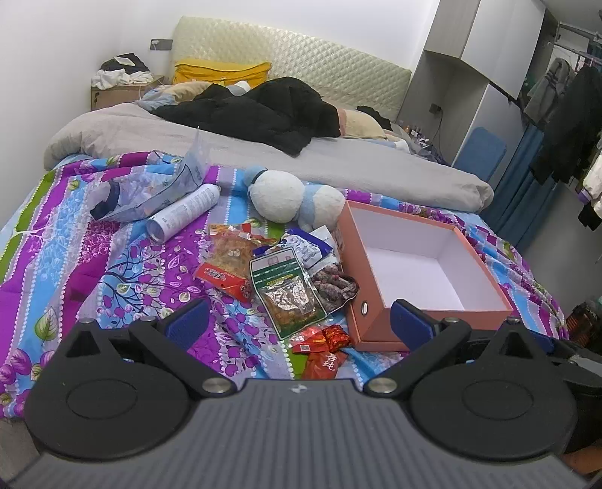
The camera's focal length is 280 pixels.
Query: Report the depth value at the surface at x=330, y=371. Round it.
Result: 39 centimetres
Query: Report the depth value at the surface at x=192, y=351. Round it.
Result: 37 centimetres
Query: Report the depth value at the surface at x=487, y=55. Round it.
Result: 139 centimetres
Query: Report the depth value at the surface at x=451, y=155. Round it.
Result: 203 centimetres
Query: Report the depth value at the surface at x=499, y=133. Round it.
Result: 185 centimetres
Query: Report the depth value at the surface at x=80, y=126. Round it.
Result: 66 centimetres
